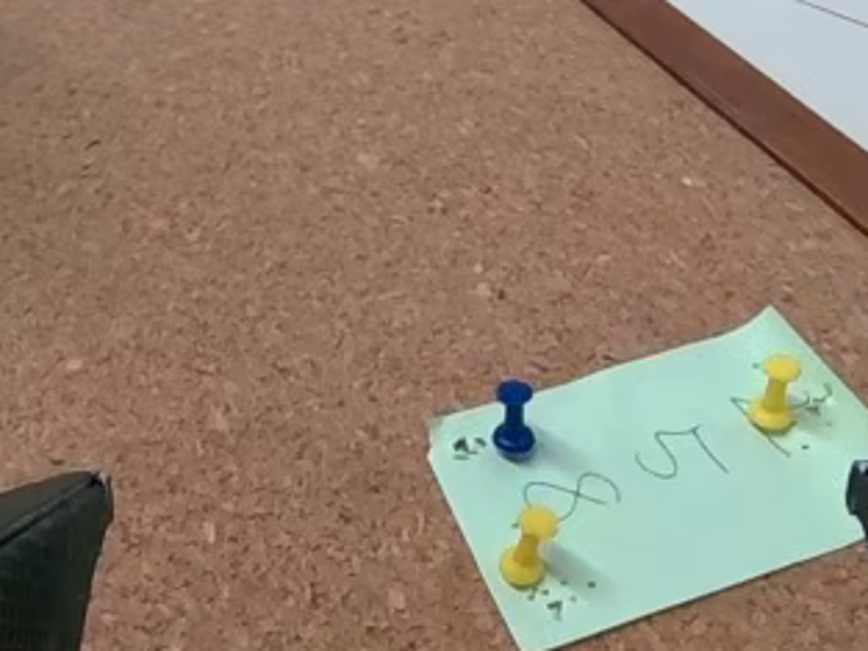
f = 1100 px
Query: length the green note please
Use centimetres. Tell me briefly.
Result: In the real world, the longest dimension of the green note is about 7.8 cm.
Query: Looking at this photo, what's the depth of the green note? Use centimetres. Tell me briefly.
Result: In camera coordinates, the green note has a depth of 19.2 cm.
